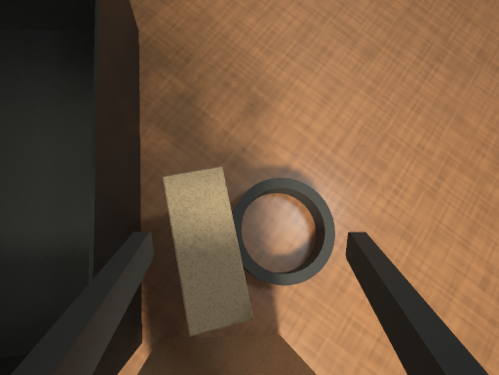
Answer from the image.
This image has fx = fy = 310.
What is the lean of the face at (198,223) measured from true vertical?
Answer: About 90°
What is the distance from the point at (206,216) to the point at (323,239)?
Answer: About 14.6 cm
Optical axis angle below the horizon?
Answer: About 75°
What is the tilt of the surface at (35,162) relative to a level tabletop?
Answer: About 0°
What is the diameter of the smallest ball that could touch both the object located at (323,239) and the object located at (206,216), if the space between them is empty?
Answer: About 0.5 cm
